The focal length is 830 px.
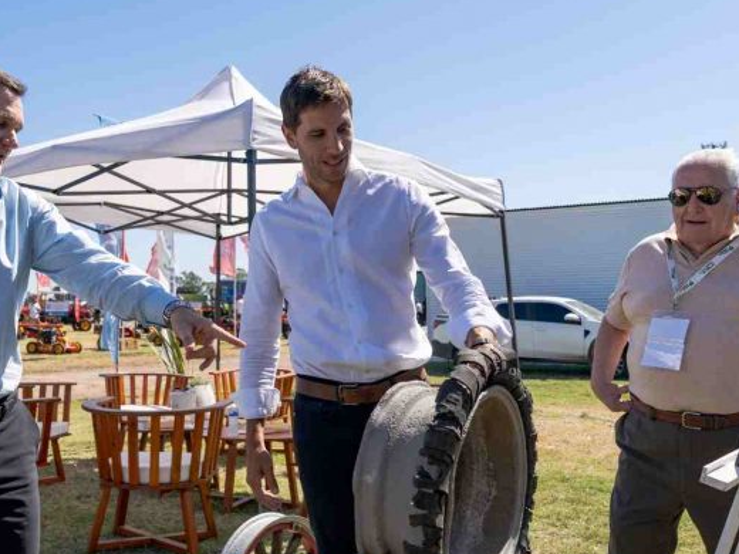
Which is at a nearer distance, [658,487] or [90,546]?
[658,487]

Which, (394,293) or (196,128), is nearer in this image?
(394,293)

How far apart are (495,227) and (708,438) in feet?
58.8

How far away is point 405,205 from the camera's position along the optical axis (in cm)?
234

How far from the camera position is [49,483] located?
251 inches

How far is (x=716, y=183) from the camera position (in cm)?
262

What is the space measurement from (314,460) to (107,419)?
8.84 ft

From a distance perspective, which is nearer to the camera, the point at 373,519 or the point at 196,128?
the point at 373,519

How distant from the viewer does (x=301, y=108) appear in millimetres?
2204

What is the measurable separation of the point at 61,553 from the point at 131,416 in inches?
39.2

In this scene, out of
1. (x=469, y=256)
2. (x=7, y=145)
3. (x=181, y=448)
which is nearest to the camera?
(x=7, y=145)

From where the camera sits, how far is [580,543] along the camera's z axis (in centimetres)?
509

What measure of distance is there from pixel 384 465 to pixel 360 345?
609 millimetres

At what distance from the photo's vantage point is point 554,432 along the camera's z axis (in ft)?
29.0

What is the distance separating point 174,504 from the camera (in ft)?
19.4

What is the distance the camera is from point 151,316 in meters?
2.06

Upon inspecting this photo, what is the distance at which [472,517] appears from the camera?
2033mm

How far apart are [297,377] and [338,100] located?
786 millimetres

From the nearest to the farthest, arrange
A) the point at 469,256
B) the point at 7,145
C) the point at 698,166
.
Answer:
the point at 7,145 < the point at 698,166 < the point at 469,256

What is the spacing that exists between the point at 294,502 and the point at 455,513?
377cm

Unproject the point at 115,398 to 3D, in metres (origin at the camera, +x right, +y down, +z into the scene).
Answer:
(-2.03, 0.97, 6.46)

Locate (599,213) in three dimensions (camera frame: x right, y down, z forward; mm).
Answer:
(5326, -1479, 19803)

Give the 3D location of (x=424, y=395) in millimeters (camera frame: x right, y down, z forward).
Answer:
(117, 257, 1806)
